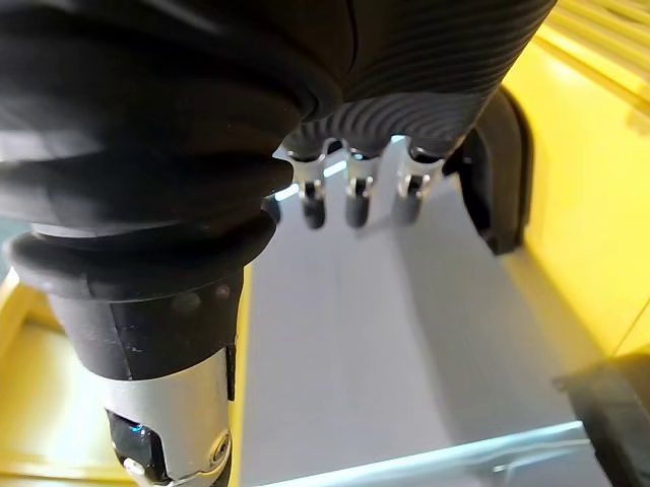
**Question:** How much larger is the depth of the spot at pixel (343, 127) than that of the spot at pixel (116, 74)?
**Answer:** 2in

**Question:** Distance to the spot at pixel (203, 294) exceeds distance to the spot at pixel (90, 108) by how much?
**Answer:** 1in

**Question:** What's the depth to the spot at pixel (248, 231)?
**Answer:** 3in

